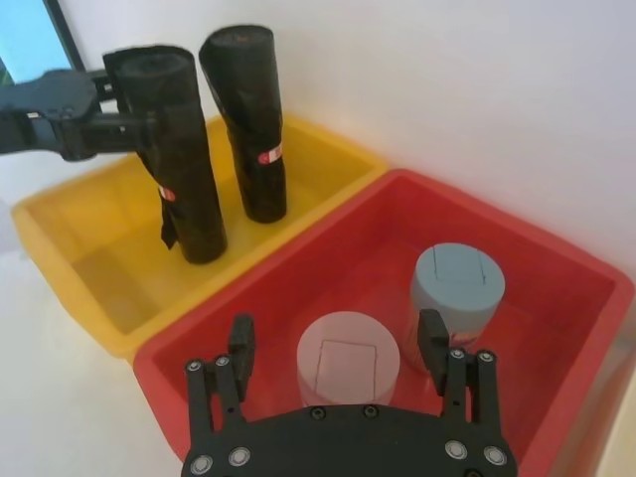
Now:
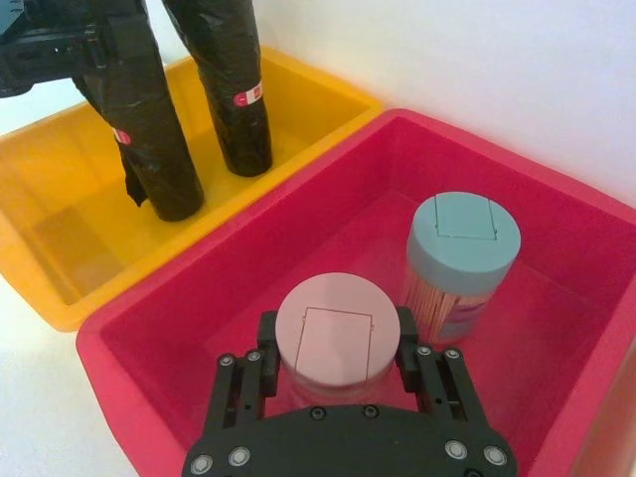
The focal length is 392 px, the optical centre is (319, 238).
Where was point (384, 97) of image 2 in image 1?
[387, 158]
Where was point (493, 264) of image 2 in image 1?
[483, 305]
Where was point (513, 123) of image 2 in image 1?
[497, 184]
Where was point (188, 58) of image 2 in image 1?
[216, 120]
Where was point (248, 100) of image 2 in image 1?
[270, 159]
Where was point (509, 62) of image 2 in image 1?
[492, 135]
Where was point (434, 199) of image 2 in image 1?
[433, 249]
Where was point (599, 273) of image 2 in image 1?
[574, 314]
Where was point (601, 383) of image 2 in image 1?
[574, 404]
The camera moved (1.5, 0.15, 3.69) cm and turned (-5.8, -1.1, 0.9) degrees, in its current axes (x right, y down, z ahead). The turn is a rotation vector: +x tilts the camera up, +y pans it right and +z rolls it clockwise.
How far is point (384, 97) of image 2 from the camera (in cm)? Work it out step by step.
Match in image 1: (387, 158)
Lens distortion: small
Corrected for the turn = (387, 158) rotated by (5.8, 1.1, -0.9) degrees = (395, 114)
Disparity in y = 114 - 97 = 17 px
Pixels from centre = 114 - 238 = -124 px
Depth = (focal length * move down - pixels from centre * move ahead) / disparity = (392 * 0.15 - (-124) * 3.69) / 17 = (58.8 - (-457.56)) / 17 = 516.36 / 17 = 30.4 cm
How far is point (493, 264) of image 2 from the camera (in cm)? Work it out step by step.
Match in image 1: (483, 305)
Lens distortion: small
Corrected for the turn = (483, 305) rotated by (5.8, 1.1, -0.9) degrees = (491, 262)
Disparity in x = 491 - 493 = -2 px, too small to triangulate
Estimated depth: about 16.7 cm
